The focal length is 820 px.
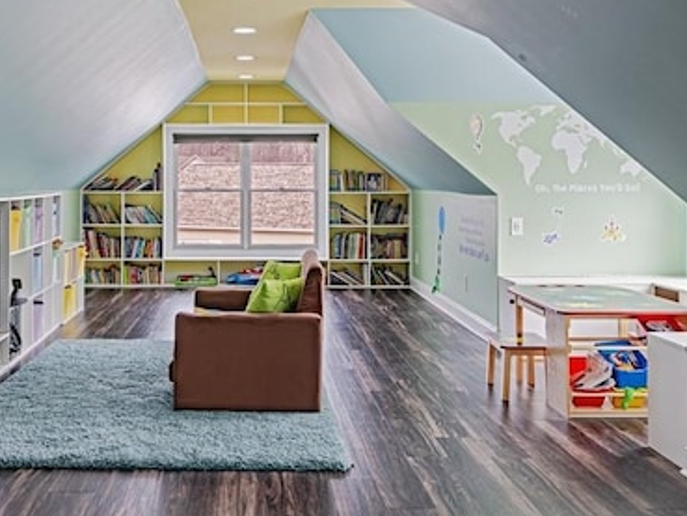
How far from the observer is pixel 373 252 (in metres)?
10.3

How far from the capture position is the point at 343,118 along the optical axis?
898cm

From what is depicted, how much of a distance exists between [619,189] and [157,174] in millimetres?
5619

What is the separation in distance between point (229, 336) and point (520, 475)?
1654mm

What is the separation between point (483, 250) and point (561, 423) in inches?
105

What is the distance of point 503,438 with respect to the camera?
4.36 m

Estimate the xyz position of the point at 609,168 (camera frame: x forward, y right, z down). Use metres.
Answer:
(6.61, 2.04, -0.70)

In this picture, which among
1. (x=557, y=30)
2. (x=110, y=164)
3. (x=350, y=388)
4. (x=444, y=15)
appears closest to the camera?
(x=557, y=30)

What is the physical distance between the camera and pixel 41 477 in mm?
3545

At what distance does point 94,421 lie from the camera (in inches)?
169

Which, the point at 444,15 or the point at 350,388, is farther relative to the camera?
the point at 350,388

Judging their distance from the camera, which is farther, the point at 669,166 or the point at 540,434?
the point at 540,434

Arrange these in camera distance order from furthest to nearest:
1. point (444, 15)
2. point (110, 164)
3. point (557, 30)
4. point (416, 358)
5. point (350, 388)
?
point (110, 164)
point (416, 358)
point (350, 388)
point (444, 15)
point (557, 30)

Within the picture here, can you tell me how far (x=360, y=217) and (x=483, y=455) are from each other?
648 centimetres

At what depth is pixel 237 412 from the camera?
4.54m

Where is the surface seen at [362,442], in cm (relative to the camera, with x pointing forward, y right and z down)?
(421, 9, 92)

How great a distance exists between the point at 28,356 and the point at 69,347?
34 cm

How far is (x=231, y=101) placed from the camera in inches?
398

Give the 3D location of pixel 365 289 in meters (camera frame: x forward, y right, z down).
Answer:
(10.12, 0.26, 0.38)

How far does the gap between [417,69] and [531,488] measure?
366cm

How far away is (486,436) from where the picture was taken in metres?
4.38

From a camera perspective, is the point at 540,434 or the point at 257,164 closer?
the point at 540,434

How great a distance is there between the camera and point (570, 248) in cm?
667
